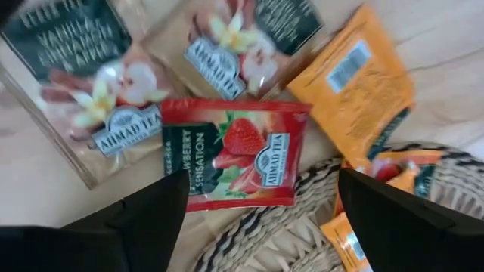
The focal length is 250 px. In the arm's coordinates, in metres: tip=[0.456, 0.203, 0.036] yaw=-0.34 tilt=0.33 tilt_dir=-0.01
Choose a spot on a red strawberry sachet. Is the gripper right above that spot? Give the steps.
Red strawberry sachet: pixel (232, 140)
Spot straight below the gripper: (247, 162)
Error right in the picture ~ -0.007 m
Error up in the picture ~ 0.012 m
Picture right, in the arm's axes = (cos(yaw), sin(yaw)) = (cos(-0.34), sin(-0.34)) = (0.943, -0.333)
Picture up, in the arm's axes = (-sin(yaw), cos(yaw)) = (0.333, 0.943)
Move = error right * picture right + error up * picture up = -0.007 * (0.943, -0.333) + 0.012 * (0.333, 0.943) = (-0.003, 0.014) m
Target = tip + move = (0.456, 0.203) + (-0.003, 0.014) = (0.453, 0.217) m
Distance to move = sqrt((-0.003)**2 + 0.014**2) = 0.014 m
Lined up (within 0.02 m)? 0.014 < 0.02, so yes
